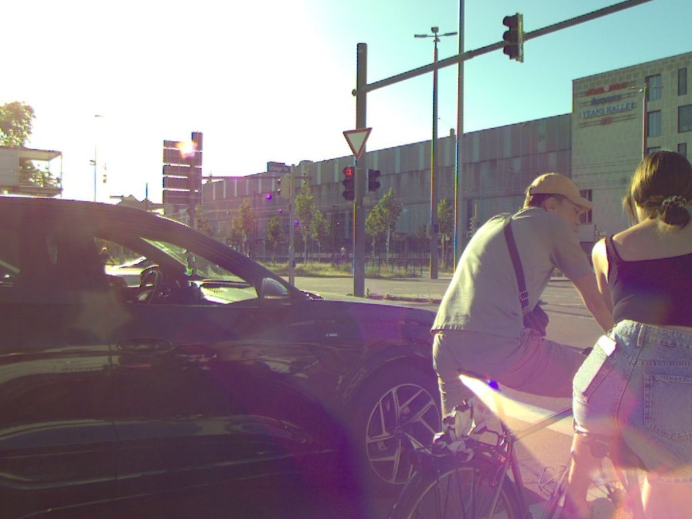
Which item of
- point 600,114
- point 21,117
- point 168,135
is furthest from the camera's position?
point 600,114

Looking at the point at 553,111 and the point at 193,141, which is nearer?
the point at 193,141

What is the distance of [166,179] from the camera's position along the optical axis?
3241 centimetres

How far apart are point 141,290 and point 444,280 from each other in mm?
2574

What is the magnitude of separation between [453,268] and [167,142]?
31.6m

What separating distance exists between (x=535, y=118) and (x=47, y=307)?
80672mm

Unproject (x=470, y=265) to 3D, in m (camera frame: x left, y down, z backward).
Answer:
(-0.48, 0.02, -2.57)

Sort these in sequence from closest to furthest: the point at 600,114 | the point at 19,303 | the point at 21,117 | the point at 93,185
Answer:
the point at 19,303 < the point at 93,185 < the point at 21,117 < the point at 600,114

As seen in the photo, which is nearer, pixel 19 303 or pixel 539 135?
pixel 19 303

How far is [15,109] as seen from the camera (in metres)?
62.7

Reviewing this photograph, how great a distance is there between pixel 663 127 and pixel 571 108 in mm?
10825

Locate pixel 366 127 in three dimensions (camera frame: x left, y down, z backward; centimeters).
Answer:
(-50, -309, -1612)

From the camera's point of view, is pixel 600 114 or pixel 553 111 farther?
pixel 553 111

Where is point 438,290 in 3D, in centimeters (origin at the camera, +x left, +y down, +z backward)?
(-35, 11, -256)

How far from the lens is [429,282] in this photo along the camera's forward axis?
251 centimetres

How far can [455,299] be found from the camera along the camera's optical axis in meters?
2.55

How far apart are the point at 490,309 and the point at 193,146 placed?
105ft

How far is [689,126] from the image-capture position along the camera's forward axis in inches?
2528

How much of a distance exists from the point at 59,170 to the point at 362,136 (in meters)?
37.2

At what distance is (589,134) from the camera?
2857 inches

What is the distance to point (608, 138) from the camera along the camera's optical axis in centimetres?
7074

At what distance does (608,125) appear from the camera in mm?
70764

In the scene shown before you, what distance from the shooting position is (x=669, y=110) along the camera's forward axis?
6575 cm
